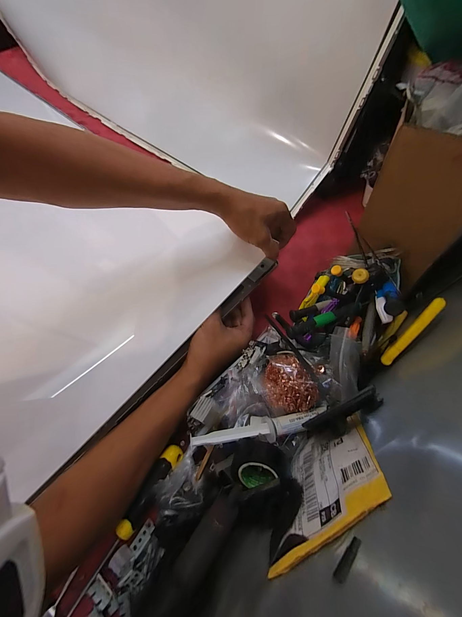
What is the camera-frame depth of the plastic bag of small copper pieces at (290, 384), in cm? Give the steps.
Opposite edges: (290, 353), (290, 413)
True span across the view ≈ 6.5 cm
Apparent span = 413 - 353 = 60 px
Focal length ≈ 260 px
Distance from the camera = focal length × true span / apparent span = 260 × 6.5 / 60 = 28.2 cm
